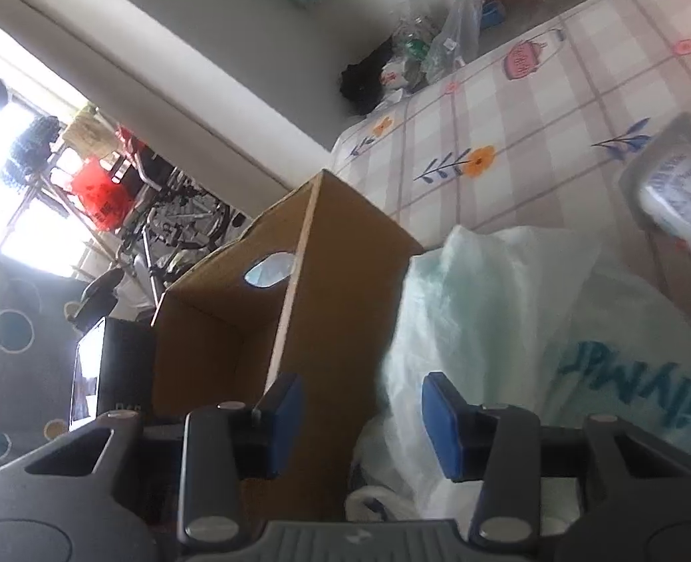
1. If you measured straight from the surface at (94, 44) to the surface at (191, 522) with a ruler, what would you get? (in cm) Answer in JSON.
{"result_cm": 201.0}
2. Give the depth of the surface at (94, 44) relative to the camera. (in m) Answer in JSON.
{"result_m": 1.575}
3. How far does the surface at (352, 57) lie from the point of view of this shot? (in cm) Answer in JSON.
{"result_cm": 207.3}
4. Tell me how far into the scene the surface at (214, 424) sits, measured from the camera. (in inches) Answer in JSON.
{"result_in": 3.5}
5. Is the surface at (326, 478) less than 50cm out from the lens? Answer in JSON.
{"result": true}
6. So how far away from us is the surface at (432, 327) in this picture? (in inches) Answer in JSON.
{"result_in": 8.8}
